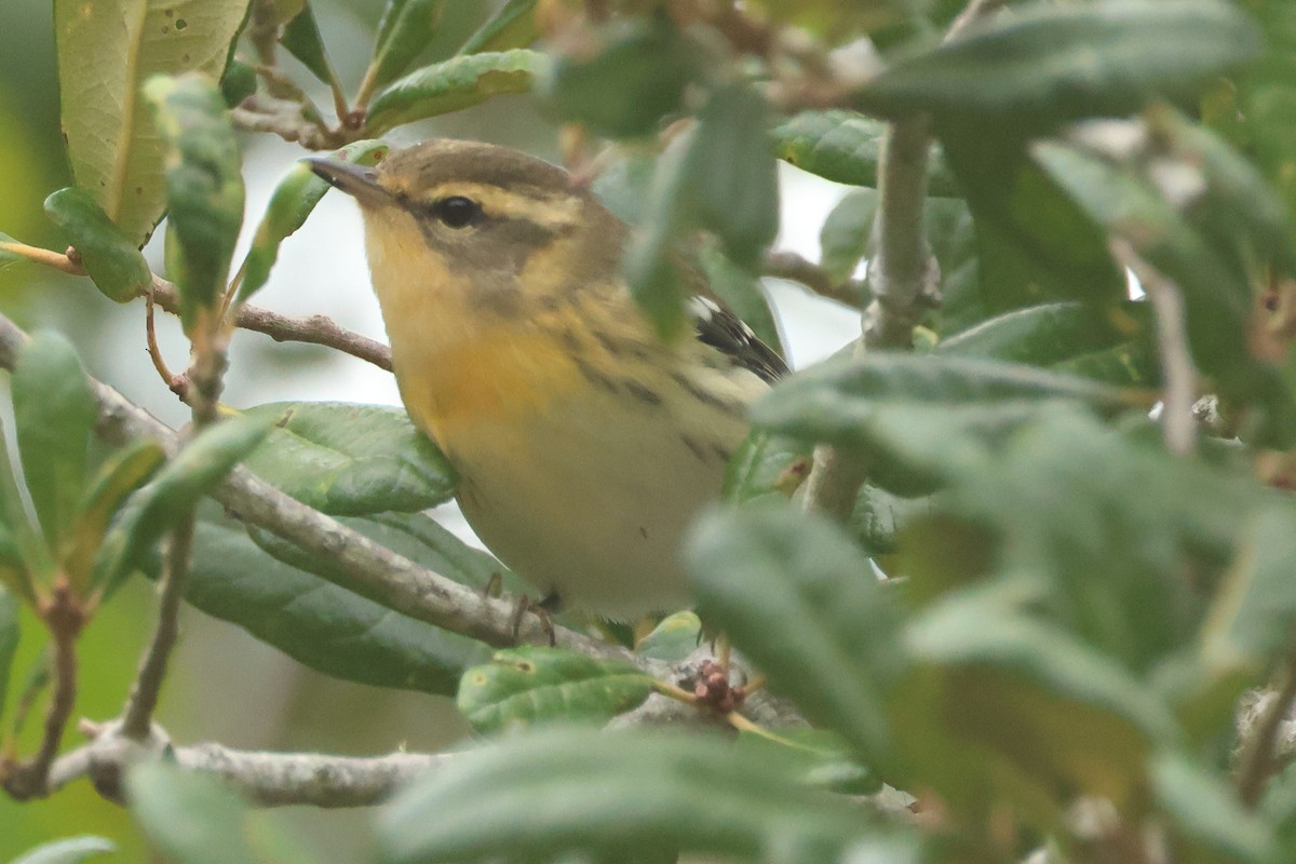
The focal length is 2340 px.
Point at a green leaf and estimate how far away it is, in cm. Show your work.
Pixel: (919, 413)
Edges: (752, 416), (1136, 401)
Size in the image = √((1136 - 752)² + (416 - 401)²) = 384 px
Physical size ≈ 5.0 cm
Distance = focal length · physical size / size in the image = 2340 · 5.0 / 384 = 30.5 cm
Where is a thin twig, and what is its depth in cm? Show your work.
Pixel: (161, 635)
Edges: (135, 736), (189, 515)
Size in the image = √((189 - 135)² + (736 - 515)²) = 228 px
Physical size ≈ 3.2 cm
Distance = focal length · physical size / size in the image = 2340 · 3.2 / 228 = 32.8 cm
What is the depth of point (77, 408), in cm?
32.2
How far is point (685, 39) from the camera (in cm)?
29.5
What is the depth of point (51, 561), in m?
0.326
